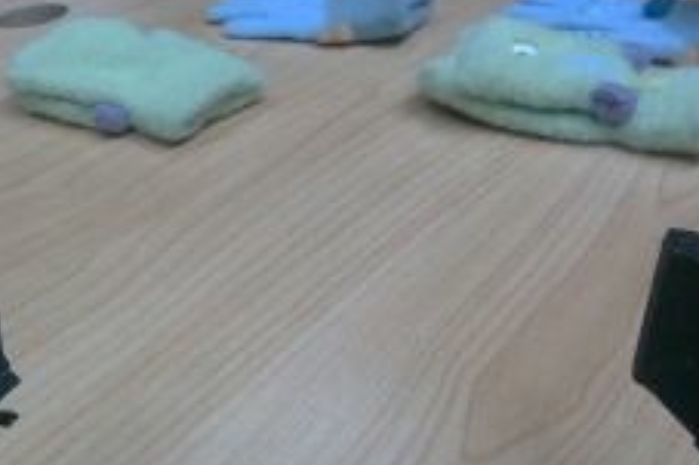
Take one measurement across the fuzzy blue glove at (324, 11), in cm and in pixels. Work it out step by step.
Real size ≈ 12.8 cm
Edge pixels: (211, 9), (429, 13)
Size in pixels = √((429 − 211)² + (13 − 9)²) = 218 px
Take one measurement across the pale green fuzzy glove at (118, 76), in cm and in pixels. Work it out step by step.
Real size ≈ 11.0 cm
Edge pixels: (16, 55), (245, 104)
Size in pixels = √((245 − 16)² + (104 − 55)²) = 234 px
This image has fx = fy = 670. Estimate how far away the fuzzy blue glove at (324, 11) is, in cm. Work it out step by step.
Depth = focal length × real size / size in pixels = 670 × 12.8 / 218 = 39.3 cm
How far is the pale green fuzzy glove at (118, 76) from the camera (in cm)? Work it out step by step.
Depth = focal length × real size / size in pixels = 670 × 11.0 / 234 = 31.5 cm
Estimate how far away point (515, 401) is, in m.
0.160
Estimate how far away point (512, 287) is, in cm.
19.3
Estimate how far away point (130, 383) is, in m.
0.174
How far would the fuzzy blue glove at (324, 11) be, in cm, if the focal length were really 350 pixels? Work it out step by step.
Depth = focal length × real size / size in pixels = 350 × 12.8 / 218 = 20.6 cm
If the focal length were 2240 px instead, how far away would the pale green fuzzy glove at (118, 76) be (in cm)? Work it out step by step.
Depth = focal length × real size / size in pixels = 2240 × 11.0 / 234 = 105.3 cm
